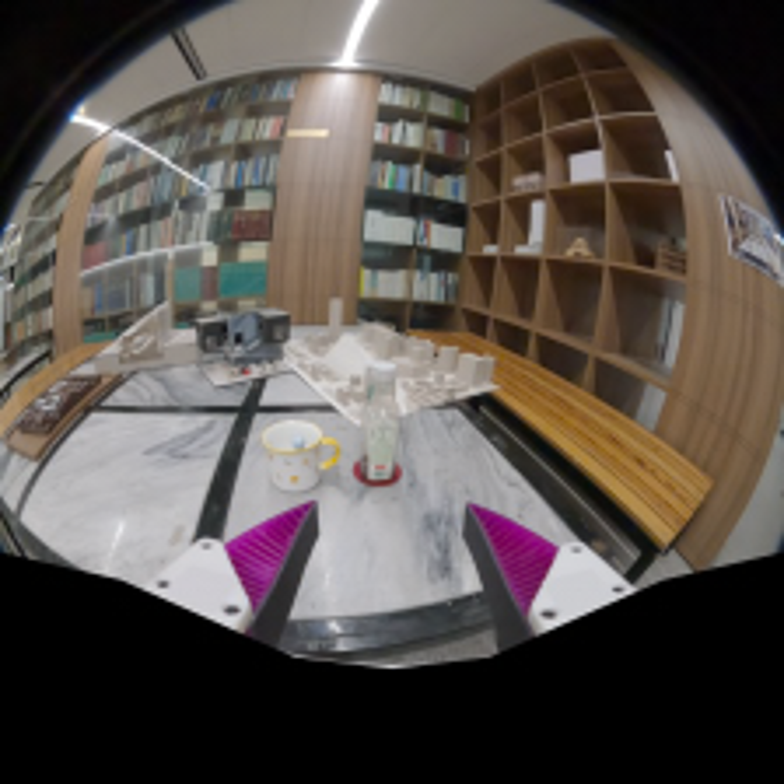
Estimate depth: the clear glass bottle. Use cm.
47.4
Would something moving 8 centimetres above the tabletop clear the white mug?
no
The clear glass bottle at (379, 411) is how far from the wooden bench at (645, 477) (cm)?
84.4
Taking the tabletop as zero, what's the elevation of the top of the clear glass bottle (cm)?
20.3
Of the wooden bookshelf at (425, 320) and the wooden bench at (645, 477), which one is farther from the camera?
wooden bookshelf
